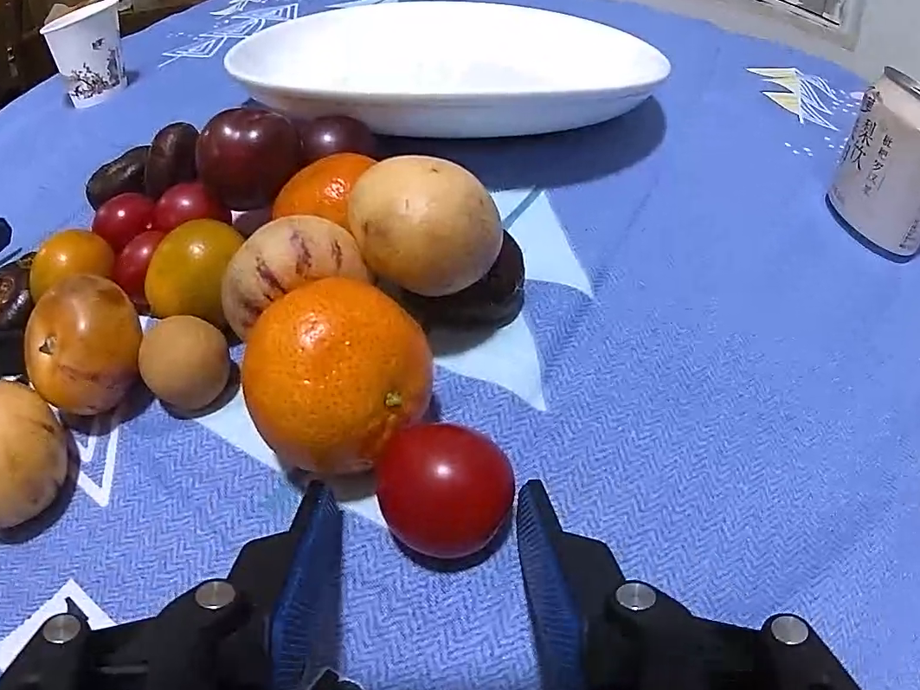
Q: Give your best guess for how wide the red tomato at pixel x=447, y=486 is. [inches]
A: 1.2
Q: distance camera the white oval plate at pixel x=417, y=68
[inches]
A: 12.1
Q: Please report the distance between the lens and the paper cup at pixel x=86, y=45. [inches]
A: 12.1
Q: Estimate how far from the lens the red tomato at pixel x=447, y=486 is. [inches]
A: 4.2
